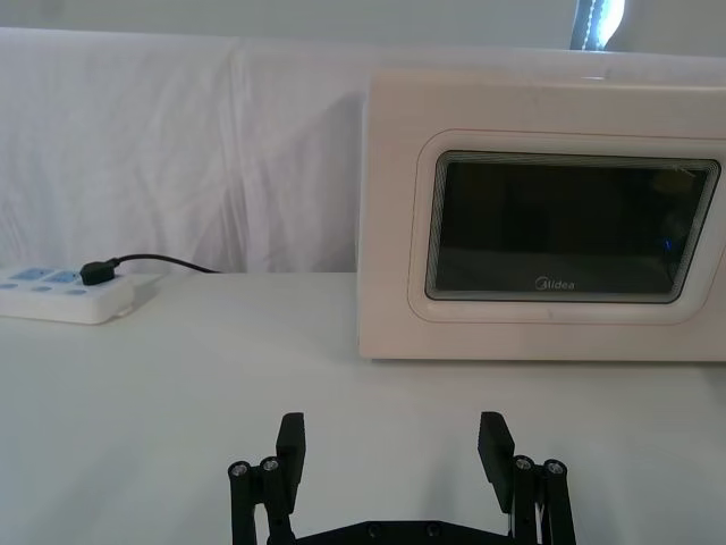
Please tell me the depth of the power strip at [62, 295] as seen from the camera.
46.6 centimeters

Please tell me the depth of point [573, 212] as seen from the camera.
36.1 centimeters

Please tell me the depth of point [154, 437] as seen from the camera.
32.0 centimeters

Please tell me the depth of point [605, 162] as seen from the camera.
34.4 centimeters

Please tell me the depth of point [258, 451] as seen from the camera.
31.1 centimeters

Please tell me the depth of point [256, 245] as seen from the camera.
67.7 centimeters

